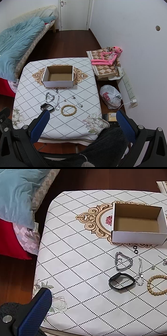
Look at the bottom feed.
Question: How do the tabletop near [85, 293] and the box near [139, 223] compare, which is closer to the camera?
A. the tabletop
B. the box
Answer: A

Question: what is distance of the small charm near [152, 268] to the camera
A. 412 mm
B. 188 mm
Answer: A

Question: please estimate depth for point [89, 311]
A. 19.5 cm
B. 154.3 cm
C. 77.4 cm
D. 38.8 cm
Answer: D

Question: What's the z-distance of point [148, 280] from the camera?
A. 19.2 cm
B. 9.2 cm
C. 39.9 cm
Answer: C

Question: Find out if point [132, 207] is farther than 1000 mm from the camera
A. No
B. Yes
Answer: A

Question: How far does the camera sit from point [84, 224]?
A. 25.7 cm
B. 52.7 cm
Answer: B

